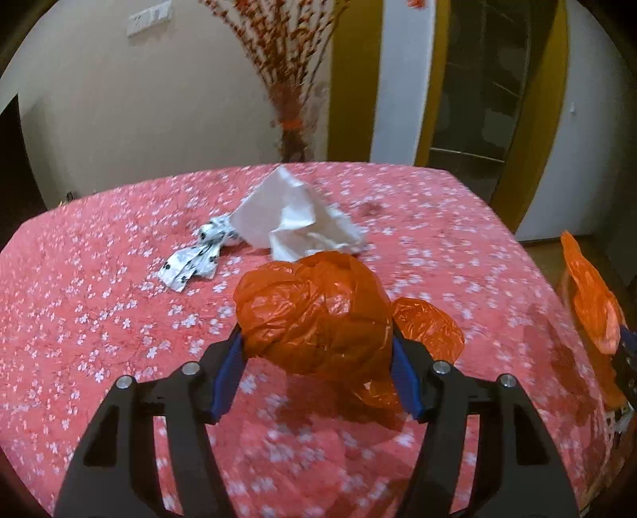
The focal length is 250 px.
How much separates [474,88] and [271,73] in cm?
124.6

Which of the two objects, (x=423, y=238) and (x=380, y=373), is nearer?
(x=380, y=373)

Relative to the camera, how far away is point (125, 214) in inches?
10.87

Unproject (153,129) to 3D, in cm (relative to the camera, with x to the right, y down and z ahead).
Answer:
(-56.7, -45.5, 61.8)

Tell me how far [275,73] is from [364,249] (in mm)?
357

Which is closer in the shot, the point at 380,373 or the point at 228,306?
the point at 380,373

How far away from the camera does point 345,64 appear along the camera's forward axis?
58.1 centimetres

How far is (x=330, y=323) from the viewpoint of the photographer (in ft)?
0.301

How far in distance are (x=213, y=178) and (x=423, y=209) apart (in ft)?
1.031

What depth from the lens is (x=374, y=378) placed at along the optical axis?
99mm

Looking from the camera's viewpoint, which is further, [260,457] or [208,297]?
[208,297]

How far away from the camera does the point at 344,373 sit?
0.313ft

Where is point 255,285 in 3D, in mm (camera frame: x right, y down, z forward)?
(-27, 11, 107)

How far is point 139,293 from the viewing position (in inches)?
7.23

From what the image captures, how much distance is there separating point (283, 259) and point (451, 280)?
16.1 centimetres

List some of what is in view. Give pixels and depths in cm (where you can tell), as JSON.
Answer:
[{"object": "crumpled orange bag", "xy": [315, 315], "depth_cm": 9.3}, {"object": "black-and-white printed wrapper", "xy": [195, 259], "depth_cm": 20.5}, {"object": "crumpled white paper", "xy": [295, 219], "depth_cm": 18.0}, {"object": "table", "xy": [100, 279]}]

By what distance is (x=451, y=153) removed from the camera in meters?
1.177

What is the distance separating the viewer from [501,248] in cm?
25.6
